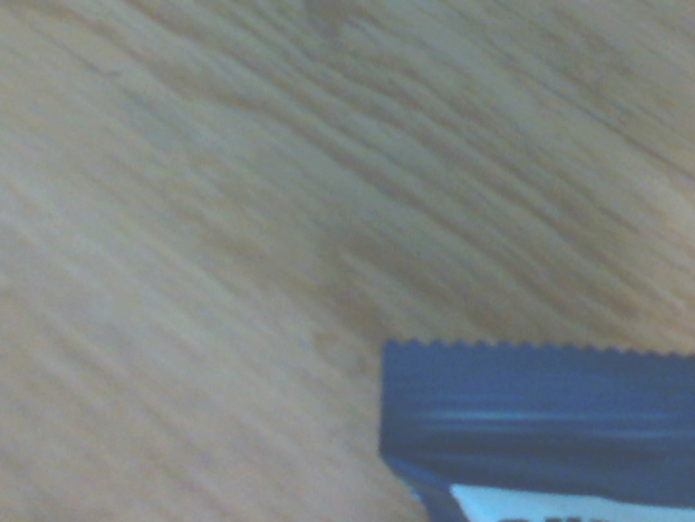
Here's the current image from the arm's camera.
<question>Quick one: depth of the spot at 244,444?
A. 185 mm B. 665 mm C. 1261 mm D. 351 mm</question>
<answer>A</answer>
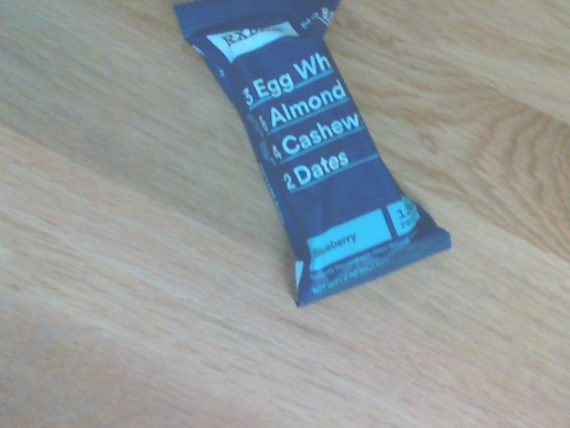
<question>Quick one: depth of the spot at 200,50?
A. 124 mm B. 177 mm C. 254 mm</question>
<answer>C</answer>
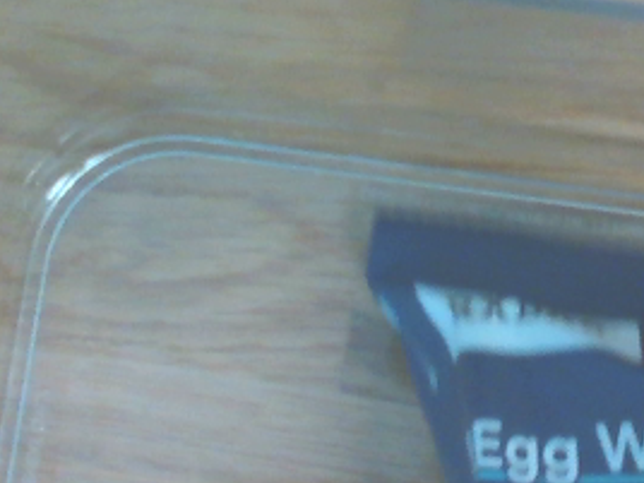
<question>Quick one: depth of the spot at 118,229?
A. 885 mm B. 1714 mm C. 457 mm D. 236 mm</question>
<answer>D</answer>
